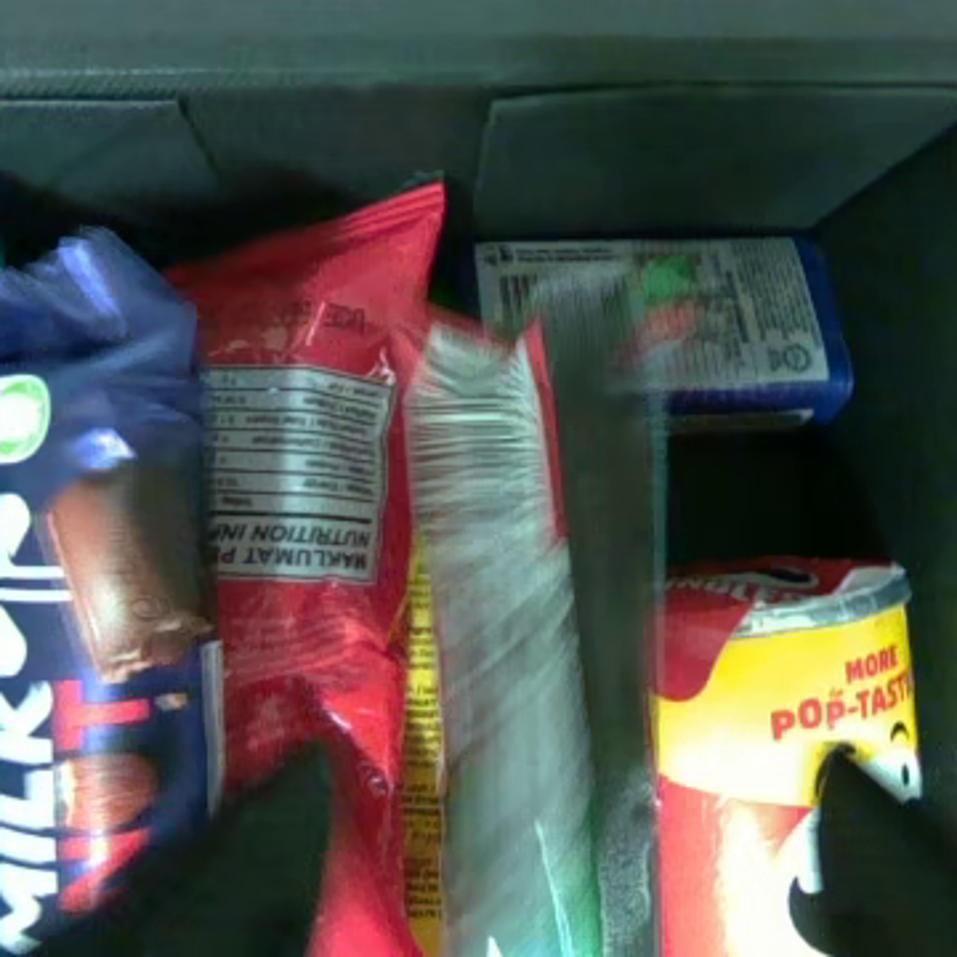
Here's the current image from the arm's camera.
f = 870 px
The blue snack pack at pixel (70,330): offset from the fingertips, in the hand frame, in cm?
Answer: Left 6.0 centimetres, up 4.2 centimetres and forward 3.3 centimetres
